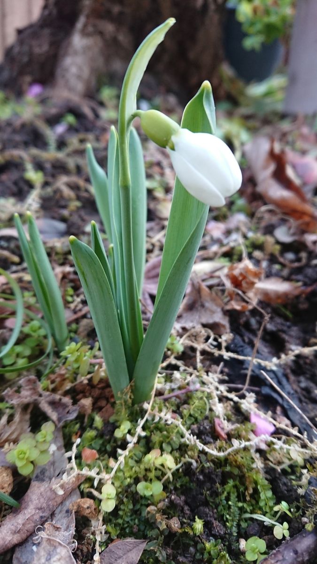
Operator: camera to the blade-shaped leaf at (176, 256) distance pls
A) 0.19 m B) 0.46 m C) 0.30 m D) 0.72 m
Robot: A)
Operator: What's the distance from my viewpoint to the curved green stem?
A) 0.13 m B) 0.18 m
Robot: B)
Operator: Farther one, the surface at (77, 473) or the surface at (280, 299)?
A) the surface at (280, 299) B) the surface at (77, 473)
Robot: A)
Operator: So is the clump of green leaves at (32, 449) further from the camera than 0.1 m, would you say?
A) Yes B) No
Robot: A)
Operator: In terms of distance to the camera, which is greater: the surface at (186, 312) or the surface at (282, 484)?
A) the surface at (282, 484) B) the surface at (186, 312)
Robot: B)
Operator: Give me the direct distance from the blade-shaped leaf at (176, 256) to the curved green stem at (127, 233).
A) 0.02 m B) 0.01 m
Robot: A)
